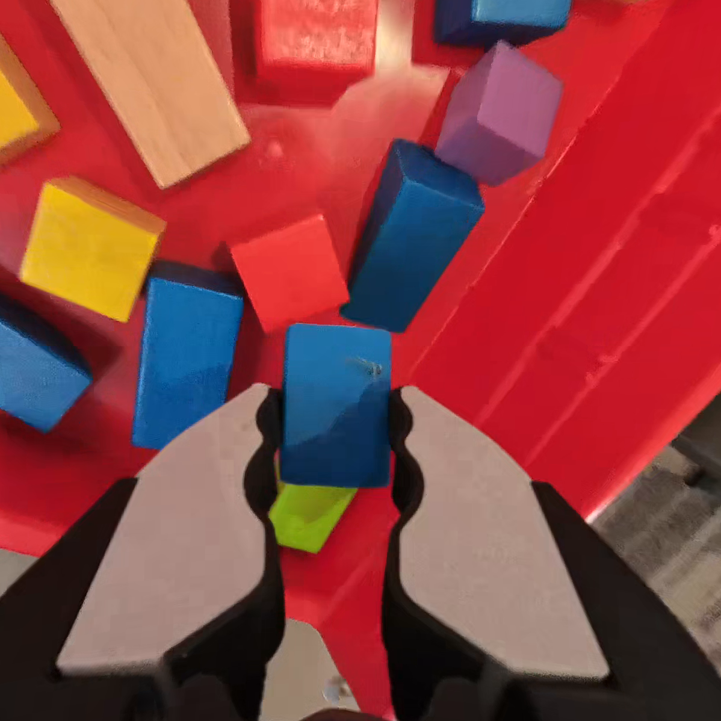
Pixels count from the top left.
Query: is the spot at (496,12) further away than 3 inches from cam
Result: Yes
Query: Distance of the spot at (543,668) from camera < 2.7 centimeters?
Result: No
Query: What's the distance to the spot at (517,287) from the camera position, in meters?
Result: Approximately 0.188 meters
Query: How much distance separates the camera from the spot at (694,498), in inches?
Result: Approximately 54.7 inches
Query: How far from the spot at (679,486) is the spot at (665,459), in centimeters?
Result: Approximately 13.1 centimeters
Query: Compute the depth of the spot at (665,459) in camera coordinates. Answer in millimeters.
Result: Approximately 1297 millimeters
